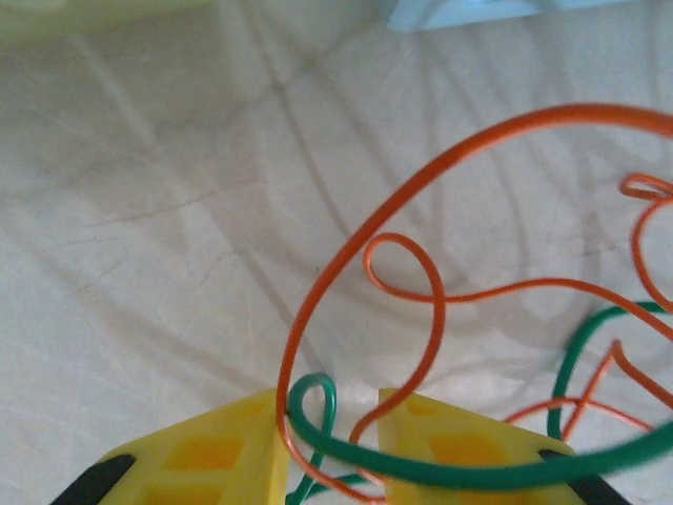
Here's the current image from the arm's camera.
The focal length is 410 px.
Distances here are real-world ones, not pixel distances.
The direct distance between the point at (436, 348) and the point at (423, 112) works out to 2.3 in.
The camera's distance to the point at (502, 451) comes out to 2.5 in.
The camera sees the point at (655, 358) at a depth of 4.3 in.
